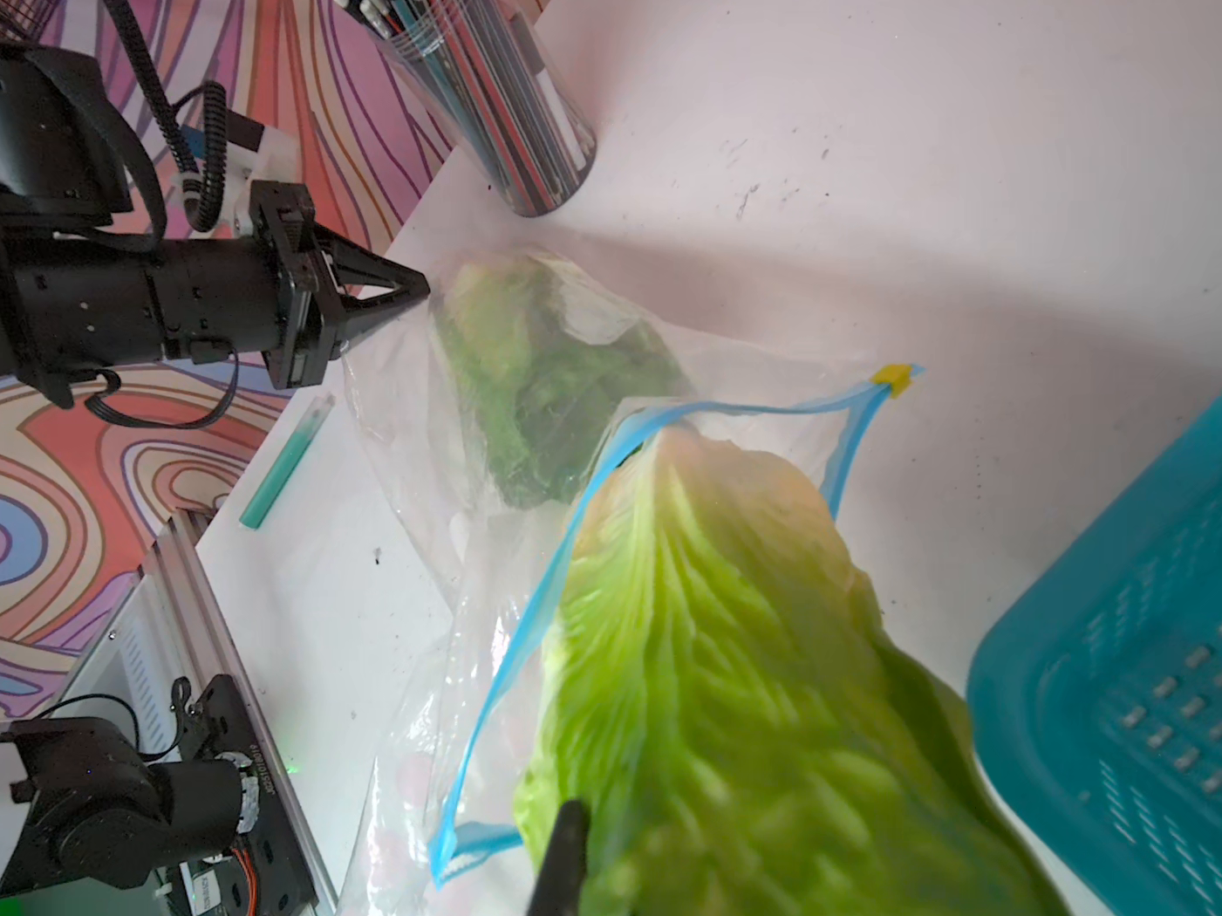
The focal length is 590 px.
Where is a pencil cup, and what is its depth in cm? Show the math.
Location: (464, 51)
Endpoints: (444, 129), (543, 53)
Size in pixels = sqrt((543 - 444)**2 + (129 - 53)**2) = 125 px
True size ~ 8.1 cm
Depth = focal length * true size / size in pixels = 590 * 8.1 / 125 = 38.2 cm
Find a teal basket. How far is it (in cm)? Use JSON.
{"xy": [1214, 687], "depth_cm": 21.5}
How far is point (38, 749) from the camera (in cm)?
33.2
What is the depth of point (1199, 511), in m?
0.159
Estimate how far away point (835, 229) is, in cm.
33.6
